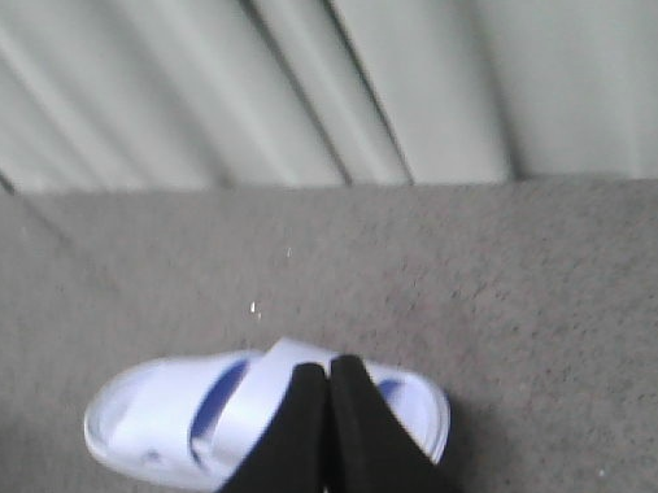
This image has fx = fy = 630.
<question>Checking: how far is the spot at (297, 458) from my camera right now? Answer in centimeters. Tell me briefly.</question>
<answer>Close to 8.1 cm.</answer>
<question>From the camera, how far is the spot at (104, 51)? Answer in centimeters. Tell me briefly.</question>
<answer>Around 66.7 cm.</answer>
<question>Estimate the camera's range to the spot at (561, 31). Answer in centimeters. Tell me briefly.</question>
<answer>45.7 cm.</answer>
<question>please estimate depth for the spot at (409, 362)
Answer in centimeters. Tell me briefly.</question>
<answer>Estimated at 46.8 cm.</answer>
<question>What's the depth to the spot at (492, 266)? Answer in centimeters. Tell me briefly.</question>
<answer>50.6 cm.</answer>
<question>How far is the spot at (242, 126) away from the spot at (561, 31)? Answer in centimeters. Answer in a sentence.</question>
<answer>It's about 33.3 cm.</answer>
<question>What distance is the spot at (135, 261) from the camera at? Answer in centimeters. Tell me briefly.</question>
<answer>Roughly 70.2 cm.</answer>
